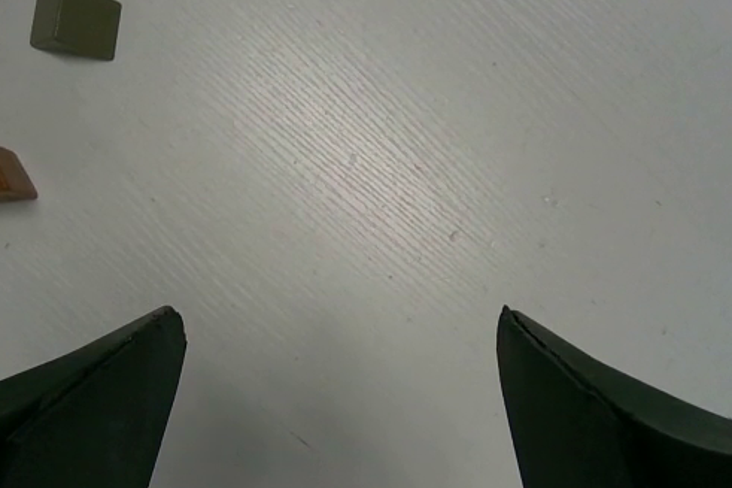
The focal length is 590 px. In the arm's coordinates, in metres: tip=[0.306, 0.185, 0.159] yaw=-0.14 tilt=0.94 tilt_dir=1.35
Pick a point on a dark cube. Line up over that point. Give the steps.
Dark cube: at (75, 20)
Where the gripper would land: (321, 303)
Offset right in the image ≈ -0.116 m
Offset up in the image ≈ 0.131 m
Image right, in the arm's axes = (cos(yaw), sin(yaw)) = (cos(-0.14), sin(-0.14)) = (0.990, -0.140)
Image up, in the arm's axes = (-sin(yaw), cos(yaw)) = (0.140, 0.990)
Move = offset right * image right + offset up * image up = -0.116 * (0.990, -0.140) + 0.131 * (0.140, 0.990) = (-0.097, 0.146) m
Goal = tip + move = (0.306, 0.185) + (-0.097, 0.146) = (0.209, 0.331) m
Distance to move = sqrt((-0.097)^2 + 0.146^2) = 0.175 m
Lined up to begin with (within 0.02 m)? 0.175 >= 0.02, so no
